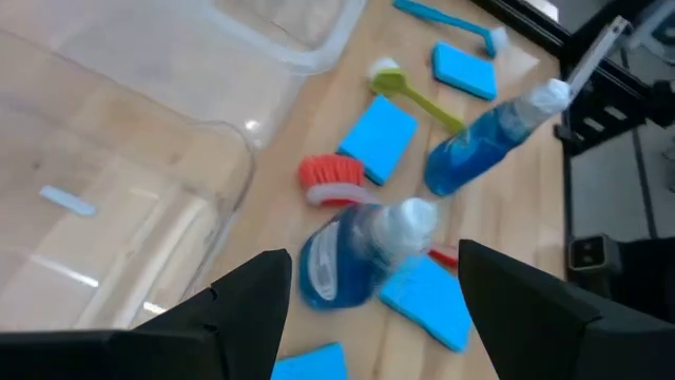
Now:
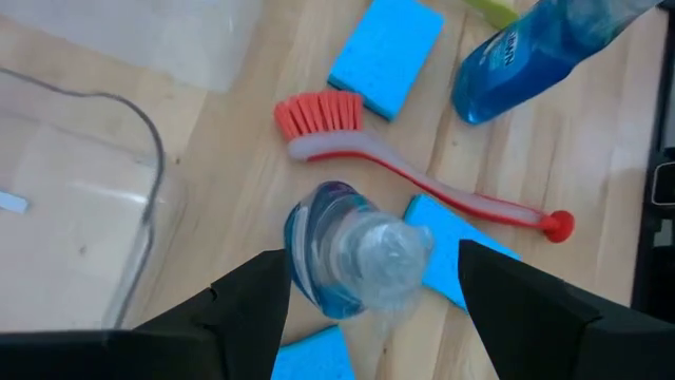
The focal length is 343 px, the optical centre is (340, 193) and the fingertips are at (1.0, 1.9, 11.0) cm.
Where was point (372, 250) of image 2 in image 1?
[409, 215]
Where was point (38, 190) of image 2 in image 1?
[105, 202]
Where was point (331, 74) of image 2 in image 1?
[340, 147]
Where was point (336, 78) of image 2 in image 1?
[345, 150]
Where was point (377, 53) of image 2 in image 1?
[373, 138]
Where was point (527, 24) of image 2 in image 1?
[474, 127]
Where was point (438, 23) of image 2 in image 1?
[414, 126]
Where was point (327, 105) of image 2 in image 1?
[340, 165]
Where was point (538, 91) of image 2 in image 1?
[486, 167]
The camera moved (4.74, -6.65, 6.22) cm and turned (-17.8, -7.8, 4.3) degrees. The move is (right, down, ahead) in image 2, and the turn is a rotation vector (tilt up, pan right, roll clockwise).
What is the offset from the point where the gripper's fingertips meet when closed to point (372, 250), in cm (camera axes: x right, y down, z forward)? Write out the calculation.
Same point in image 1: (409, 215)
Lens distortion: small
Corrected for the turn = (409, 215) rotated by (17.8, 7.8, -4.3) degrees = (460, 98)
Disparity in y = 98 − 250 = -152 px
Pixels from centre = 98 − 193 = -95 px
Depth = (focal length × move down − pixels from centre × move ahead) / disparity = (343 × (-6.65) − (-95) × 6.22) / (-152) = (-2280.95 − (-590.9)) / (-152) = -1690.05 / (-152) = 11.1 cm
Right of the camera = (x − centre x) × depth / focal length = (372 − 340) × 11.1 / 343 = 1.0 cm
Down from the camera = (y − centre y) × depth / focal length = (250 − 193) × 11.1 / 343 = 1.8 cm
From the fingertips = (right, down, depth) − fingertips = (1.0, 1.8, 11.1) − (1.0, 1.9, 11.0) = (0.0, -0.1, 0.1) cm
Is that point where the fingertips would close? yes
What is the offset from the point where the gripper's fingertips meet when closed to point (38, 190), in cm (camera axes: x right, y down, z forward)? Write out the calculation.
Same point in image 1: (105, 202)
Lens distortion: small
Corrected for the turn = (105, 202) rotated by (17.8, 7.8, -4.3) degrees = (160, 112)
Disparity in x = 160 − 38 = 122 px
Pixels from centre = 160 − 340 = -180 px
Depth = (focal length × move right − pixels from centre × move ahead) / disparity = (343 × 4.74 − (-180) × 6.22) / 122 = (1625.82 − (-1119.6)) / 122 = 2745.42 / 122 = 22.5 cm
Right of the camera ≈ -20.1 cm
Down from the camera ≈ -0.2 cm
From the fingertips = (right, down, depth) − fingertips = (-20.1, -0.2, 22.5) − (1.0, 1.9, 11.0) = (-21.1, -2.1, 11.5) cm
Is that point where the fingertips would close? no
